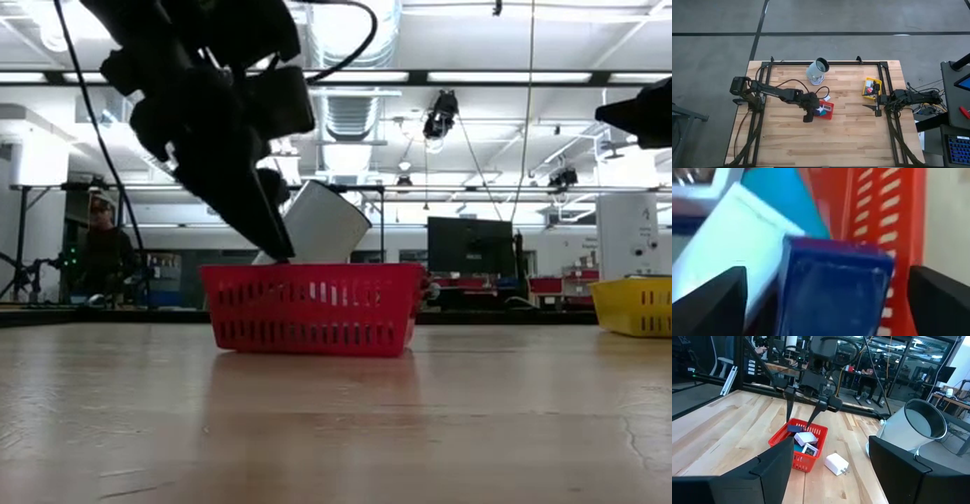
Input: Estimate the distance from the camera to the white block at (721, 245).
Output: 12.5 centimetres
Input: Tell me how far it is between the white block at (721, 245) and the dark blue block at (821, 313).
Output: 4.3 centimetres
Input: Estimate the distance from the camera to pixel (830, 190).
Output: 18.0 centimetres
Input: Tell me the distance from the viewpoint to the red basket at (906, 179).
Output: 13.2 centimetres
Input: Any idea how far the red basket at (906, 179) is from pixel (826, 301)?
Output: 5.4 centimetres
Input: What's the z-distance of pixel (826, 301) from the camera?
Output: 11.1 centimetres
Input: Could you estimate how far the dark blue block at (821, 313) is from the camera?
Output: 11.1 centimetres
